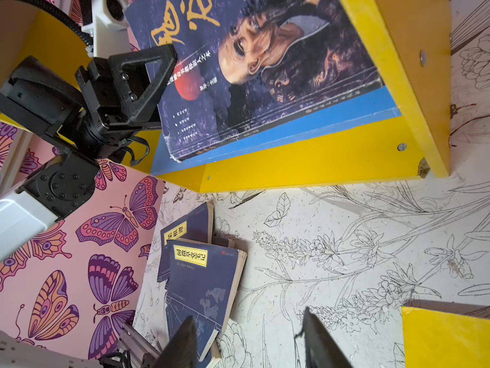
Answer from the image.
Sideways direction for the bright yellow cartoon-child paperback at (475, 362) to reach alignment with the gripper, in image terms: left.
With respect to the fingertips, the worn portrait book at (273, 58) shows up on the right side of the frame.
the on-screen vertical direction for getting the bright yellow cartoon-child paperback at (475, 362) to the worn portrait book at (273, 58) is up
